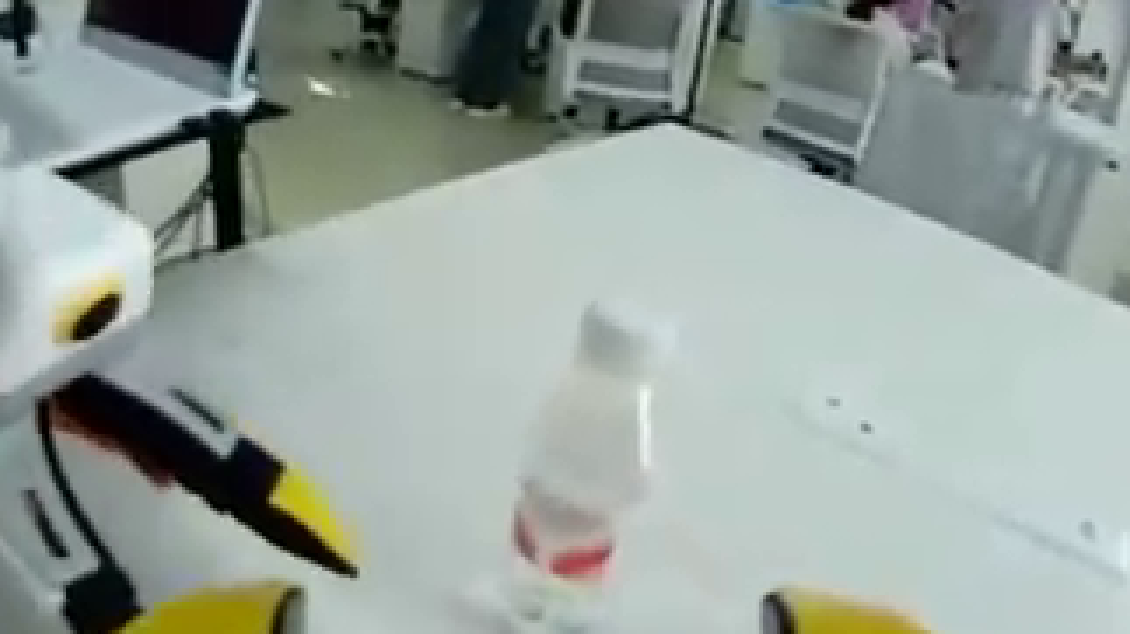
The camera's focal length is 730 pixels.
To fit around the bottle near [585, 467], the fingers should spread 47 millimetres.
